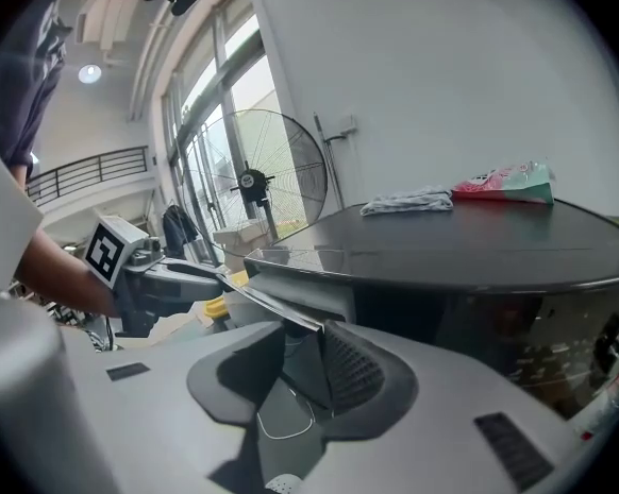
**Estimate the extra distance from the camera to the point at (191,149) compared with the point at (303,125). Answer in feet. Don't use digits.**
four feet

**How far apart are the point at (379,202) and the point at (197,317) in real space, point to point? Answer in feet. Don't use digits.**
seven feet

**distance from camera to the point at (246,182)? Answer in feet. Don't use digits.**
three feet

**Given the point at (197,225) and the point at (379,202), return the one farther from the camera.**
the point at (197,225)

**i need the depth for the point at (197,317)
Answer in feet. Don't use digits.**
five feet

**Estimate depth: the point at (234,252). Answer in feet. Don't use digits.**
four feet

